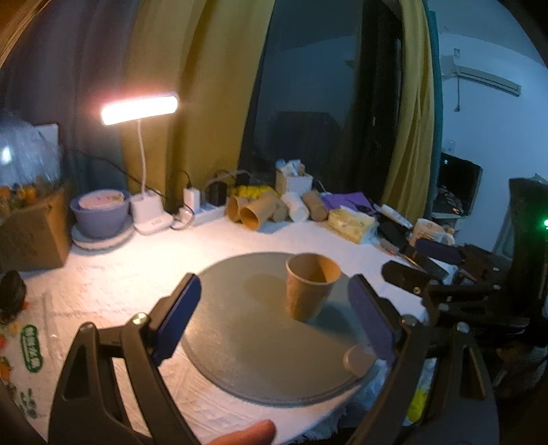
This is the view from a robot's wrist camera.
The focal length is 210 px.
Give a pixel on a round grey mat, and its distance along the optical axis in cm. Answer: (240, 342), 23.7 centimeters
